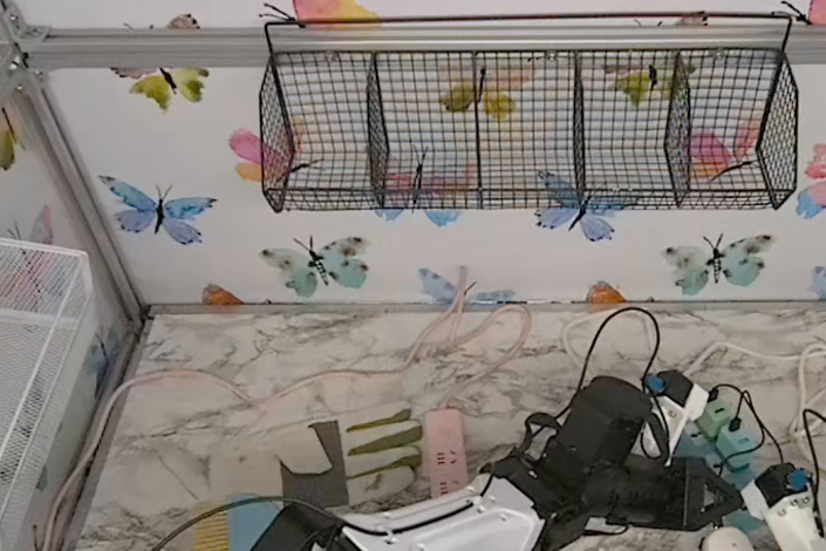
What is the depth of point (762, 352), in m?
1.189
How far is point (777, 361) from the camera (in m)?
1.174
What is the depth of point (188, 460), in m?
1.078
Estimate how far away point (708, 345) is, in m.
1.179
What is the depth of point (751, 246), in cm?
120.9
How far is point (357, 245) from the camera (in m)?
1.206
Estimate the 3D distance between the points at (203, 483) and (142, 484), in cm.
7.5
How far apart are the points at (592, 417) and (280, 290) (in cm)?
69.1
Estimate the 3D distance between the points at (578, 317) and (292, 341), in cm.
39.5
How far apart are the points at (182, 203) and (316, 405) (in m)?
0.315
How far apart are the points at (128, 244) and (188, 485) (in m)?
0.364
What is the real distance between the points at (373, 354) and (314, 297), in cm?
15.3
